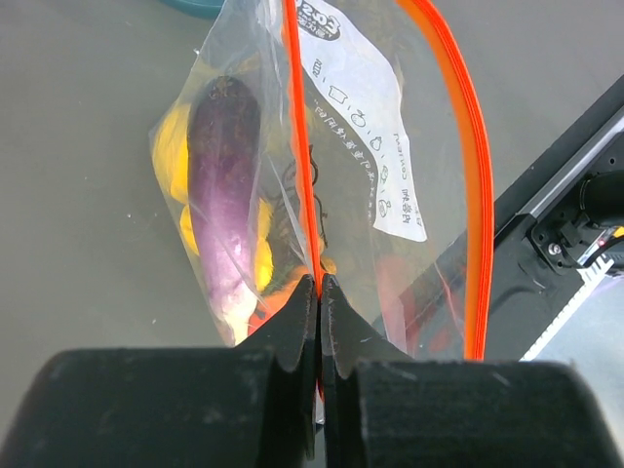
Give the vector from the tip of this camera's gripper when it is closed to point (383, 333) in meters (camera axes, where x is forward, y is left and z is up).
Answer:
(0.232, -0.066, -0.080)

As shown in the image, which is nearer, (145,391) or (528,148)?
(145,391)

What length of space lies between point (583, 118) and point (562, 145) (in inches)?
1.87

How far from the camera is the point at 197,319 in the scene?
1.111 ft

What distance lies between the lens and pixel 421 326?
1.284 feet

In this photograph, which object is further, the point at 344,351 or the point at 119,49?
the point at 119,49

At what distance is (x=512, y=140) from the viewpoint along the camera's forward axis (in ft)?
1.41

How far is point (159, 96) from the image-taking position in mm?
328

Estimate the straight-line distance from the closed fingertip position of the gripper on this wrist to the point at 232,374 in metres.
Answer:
0.12

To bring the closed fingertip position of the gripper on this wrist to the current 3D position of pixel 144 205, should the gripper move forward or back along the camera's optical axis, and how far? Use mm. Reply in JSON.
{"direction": "forward", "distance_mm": 177}

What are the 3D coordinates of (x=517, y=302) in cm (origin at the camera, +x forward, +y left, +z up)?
(42.4, -22.5, -7.6)

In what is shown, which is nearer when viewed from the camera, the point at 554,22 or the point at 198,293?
the point at 198,293

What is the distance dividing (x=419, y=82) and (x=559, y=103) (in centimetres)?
18.7

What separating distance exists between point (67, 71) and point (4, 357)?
0.23m

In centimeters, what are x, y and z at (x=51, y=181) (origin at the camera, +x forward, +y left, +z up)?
(30.7, 21.6, 4.3)

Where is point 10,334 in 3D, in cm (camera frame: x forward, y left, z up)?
(30.0, 24.4, -8.0)

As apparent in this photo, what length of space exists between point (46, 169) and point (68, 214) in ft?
0.13

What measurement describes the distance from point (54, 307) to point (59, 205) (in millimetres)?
84

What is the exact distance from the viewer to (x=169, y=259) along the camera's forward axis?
1.088 ft

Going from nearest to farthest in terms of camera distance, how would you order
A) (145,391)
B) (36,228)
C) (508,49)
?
(145,391), (36,228), (508,49)

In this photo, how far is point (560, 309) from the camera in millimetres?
440

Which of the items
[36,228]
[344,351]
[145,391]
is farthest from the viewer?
[36,228]

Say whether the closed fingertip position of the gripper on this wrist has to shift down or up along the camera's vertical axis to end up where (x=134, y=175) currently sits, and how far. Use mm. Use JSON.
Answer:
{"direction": "up", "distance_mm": 69}

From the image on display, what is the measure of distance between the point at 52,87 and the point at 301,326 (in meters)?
0.33

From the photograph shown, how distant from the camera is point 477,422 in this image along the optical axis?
3.1cm

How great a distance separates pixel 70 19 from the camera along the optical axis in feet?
1.02

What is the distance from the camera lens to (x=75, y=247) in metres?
0.31
